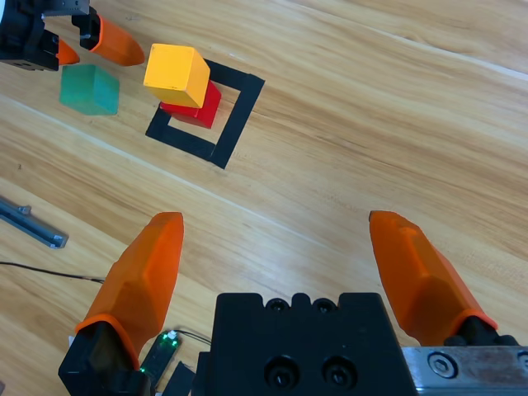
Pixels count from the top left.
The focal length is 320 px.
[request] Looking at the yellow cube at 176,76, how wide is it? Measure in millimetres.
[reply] roughly 53 mm
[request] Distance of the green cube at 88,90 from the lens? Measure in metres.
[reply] roughly 0.329 m
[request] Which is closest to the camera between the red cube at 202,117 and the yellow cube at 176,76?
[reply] the yellow cube
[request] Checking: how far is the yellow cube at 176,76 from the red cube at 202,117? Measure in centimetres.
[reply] roughly 5.7 cm
